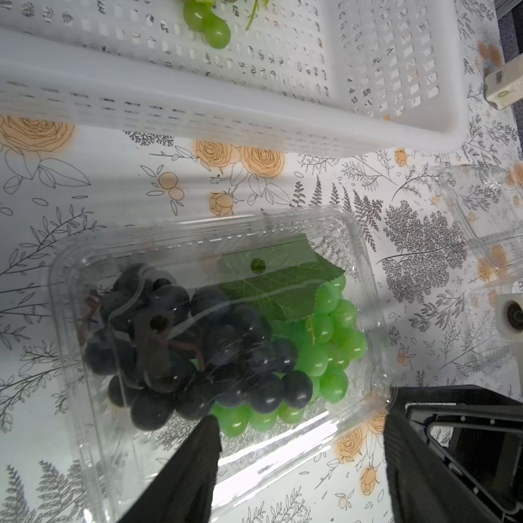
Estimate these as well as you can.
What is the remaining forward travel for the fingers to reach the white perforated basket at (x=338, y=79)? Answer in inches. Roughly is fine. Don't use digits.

Eleven inches.

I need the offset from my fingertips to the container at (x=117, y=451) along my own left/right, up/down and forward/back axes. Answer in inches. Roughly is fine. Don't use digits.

Left: four inches, down: three inches, forward: two inches.

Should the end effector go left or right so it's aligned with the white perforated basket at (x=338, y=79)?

Right.

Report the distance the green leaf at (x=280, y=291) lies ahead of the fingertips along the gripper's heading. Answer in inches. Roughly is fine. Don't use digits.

Three inches.

